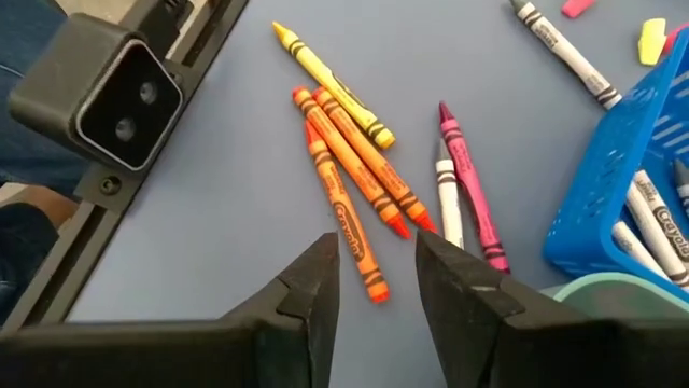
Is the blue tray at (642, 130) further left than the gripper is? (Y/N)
N
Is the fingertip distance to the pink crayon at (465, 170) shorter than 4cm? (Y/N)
N
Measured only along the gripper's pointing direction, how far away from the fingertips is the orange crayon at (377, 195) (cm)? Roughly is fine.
Approx. 6cm.
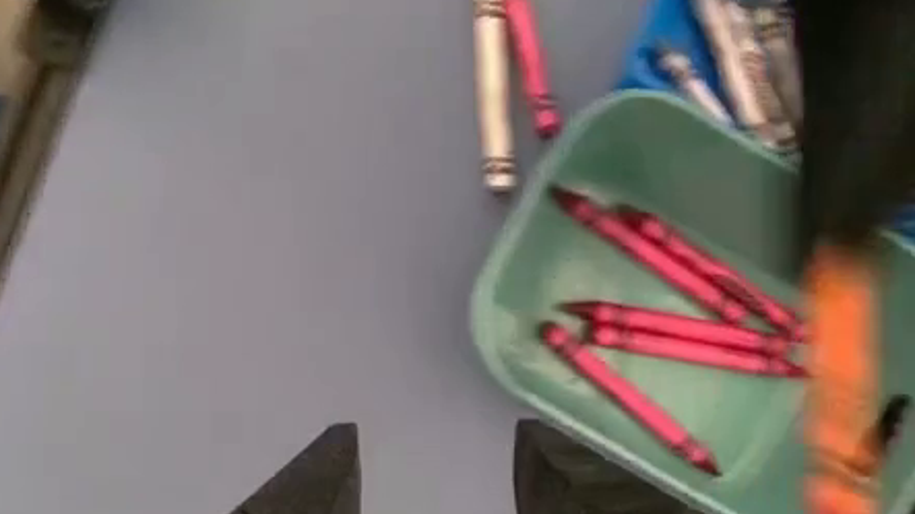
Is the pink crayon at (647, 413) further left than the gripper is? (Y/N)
N
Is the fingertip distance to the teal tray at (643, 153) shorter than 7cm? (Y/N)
N
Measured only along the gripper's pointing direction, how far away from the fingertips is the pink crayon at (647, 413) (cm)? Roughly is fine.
Approx. 14cm.
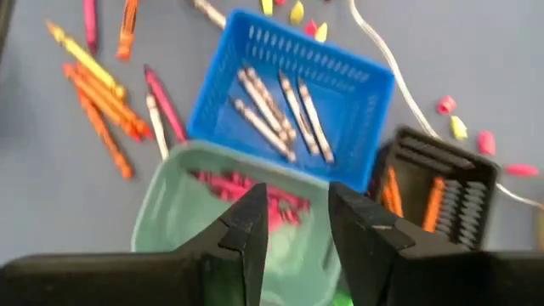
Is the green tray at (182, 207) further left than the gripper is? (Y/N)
Y
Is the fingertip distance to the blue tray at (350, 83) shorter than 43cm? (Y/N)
Y
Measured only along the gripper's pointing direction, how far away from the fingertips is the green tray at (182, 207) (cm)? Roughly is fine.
Approx. 12cm.
